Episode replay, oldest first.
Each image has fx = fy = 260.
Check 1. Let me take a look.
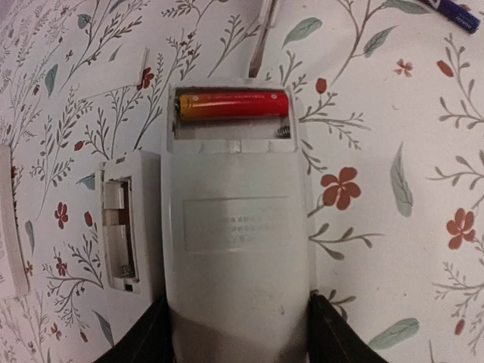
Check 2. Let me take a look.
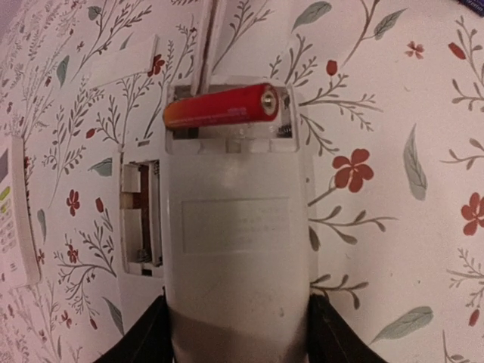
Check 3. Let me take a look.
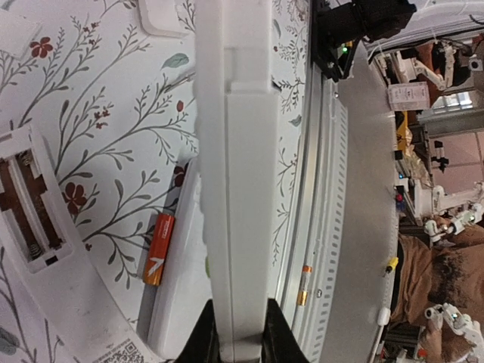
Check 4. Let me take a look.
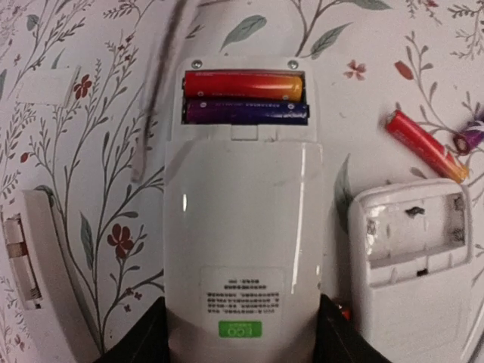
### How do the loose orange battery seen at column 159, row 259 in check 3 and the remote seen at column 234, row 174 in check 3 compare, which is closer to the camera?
The remote

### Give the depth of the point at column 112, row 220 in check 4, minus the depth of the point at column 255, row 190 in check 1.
2.3 centimetres

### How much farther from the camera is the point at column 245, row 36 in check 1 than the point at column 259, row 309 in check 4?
4.7 centimetres

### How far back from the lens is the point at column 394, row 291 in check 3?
75.7 centimetres

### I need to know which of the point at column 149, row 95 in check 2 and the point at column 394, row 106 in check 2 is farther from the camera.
The point at column 149, row 95 in check 2

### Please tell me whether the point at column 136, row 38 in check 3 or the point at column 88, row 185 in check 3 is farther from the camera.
The point at column 136, row 38 in check 3

